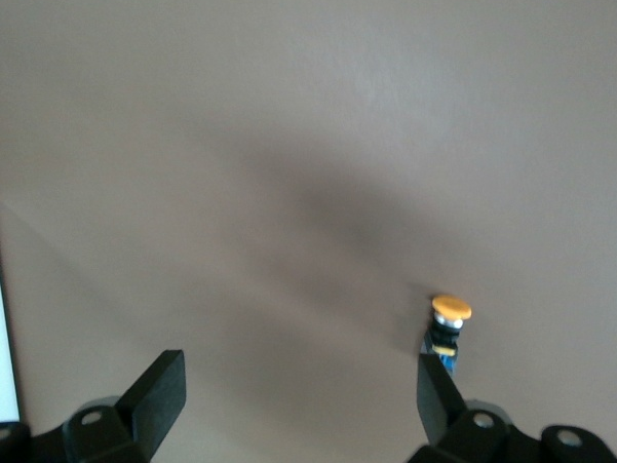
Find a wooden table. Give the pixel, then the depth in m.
Not found
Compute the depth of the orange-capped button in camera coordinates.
0.392 m
